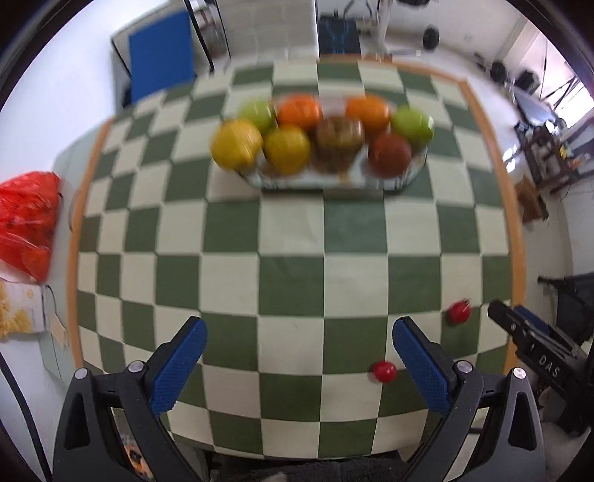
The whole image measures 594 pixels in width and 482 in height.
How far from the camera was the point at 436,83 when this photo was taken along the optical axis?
1.023ft

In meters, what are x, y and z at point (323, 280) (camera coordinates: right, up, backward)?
(0.030, -0.035, -0.273)

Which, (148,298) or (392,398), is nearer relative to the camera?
(392,398)

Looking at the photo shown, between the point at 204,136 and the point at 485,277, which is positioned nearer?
the point at 485,277

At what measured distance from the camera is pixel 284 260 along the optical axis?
27.9cm

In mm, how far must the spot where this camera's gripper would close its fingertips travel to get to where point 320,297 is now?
144

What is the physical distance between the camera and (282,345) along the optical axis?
0.264 metres

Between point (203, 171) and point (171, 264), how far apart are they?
0.478ft

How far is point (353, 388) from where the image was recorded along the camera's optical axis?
0.822ft

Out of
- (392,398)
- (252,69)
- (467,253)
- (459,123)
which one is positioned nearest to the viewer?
(392,398)

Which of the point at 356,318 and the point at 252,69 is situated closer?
the point at 356,318

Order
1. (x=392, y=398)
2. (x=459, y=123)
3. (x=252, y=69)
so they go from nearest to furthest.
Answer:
(x=392, y=398) → (x=459, y=123) → (x=252, y=69)

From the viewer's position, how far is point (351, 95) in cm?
31.1

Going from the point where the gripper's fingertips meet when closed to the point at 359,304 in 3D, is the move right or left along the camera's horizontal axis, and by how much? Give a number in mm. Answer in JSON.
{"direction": "right", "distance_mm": 75}

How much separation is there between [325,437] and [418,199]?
36.1 centimetres

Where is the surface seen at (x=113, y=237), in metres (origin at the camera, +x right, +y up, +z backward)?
(-0.324, 0.026, -0.302)

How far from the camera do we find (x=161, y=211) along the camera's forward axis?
30.0 cm

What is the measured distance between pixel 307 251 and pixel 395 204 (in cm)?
13.3

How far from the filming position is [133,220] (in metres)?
0.302

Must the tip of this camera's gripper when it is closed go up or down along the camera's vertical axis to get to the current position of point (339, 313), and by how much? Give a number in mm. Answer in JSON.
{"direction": "down", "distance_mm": 41}

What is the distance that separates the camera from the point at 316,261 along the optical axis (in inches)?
10.89

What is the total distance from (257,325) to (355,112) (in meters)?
0.302

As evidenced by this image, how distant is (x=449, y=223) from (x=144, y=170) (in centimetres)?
50.1

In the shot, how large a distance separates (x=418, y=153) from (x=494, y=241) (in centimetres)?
19.1

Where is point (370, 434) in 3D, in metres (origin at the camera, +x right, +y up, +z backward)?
(0.104, -0.263, -0.236)

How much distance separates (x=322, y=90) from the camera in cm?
31.6

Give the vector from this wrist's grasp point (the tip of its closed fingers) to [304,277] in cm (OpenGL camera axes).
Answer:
(0.7, 0.3, -14.4)
